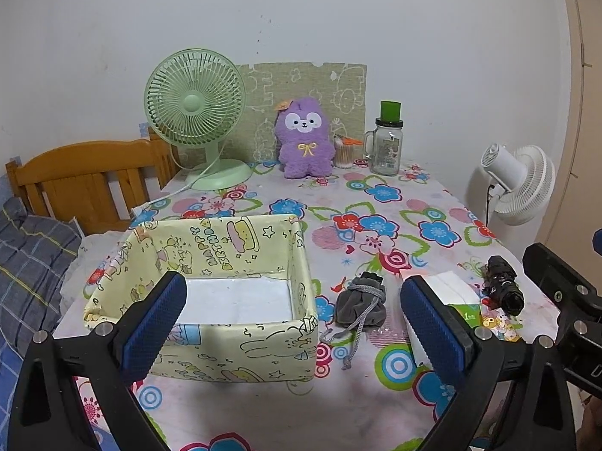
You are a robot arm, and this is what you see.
**Question:** Should I advise someone starting from the purple plush at (x=307, y=152) to search to the left in the image for the mint-green fan at (x=195, y=90)?
**Answer:** yes

**Question:** Imagine a barrier running down the left edge of the frame. Which would be nearer to it sideways, the purple plush at (x=307, y=152) or the mint-green fan at (x=195, y=90)?
**Answer:** the mint-green fan

